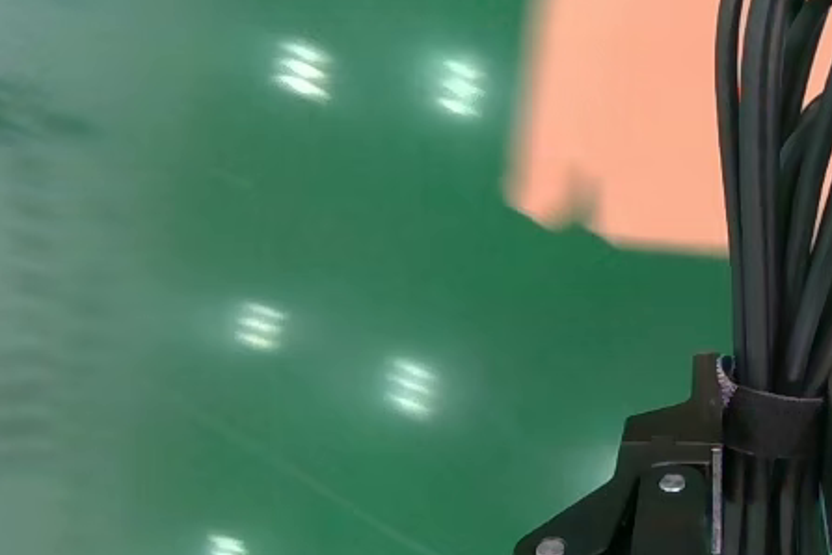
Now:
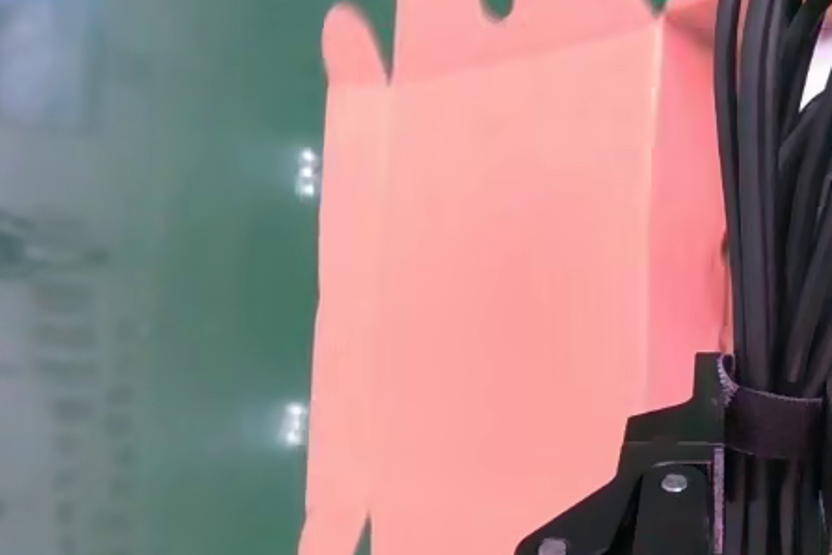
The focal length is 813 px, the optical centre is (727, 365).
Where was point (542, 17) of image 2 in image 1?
out of view
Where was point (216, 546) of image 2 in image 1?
[375, 253]
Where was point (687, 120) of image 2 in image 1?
out of view
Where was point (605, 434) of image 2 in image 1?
out of view
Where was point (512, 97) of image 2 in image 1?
out of view
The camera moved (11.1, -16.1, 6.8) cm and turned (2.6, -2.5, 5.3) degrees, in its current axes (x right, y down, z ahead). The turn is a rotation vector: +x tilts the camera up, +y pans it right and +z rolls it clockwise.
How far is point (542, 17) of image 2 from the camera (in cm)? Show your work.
In image 1: out of view, so can't triangulate
Depth by eye ≈ 35.7 cm
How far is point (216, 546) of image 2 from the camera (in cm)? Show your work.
In image 1: (375, 253)
Lens distortion: small
Corrected for the turn = (375, 253) rotated by (-2.6, 2.5, -5.3) degrees = (411, 323)
Parallax in y = 323 - 546 = -223 px
Pixels from centre = 323 - 365 = -42 px
Depth = (focal length · move down - pixels from centre · move ahead) / parallax = (813 · (-16.1) - (-42) · 6.8) / (-223) = (-13089.3 - (-285.6)) / (-223) = -12803.7 / (-223) = 57.4 cm
